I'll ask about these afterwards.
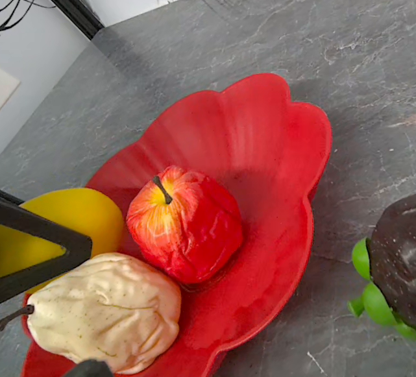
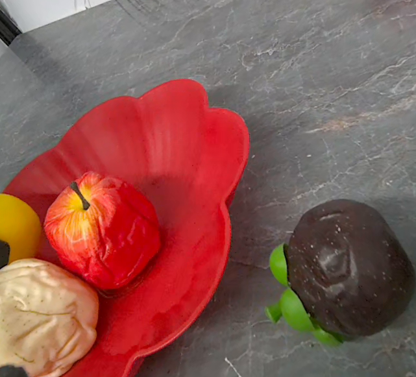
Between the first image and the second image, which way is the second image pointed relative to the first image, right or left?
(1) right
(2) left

(1) right

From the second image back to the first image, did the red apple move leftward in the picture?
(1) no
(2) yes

(1) no

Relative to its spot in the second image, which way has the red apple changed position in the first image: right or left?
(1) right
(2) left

(1) right

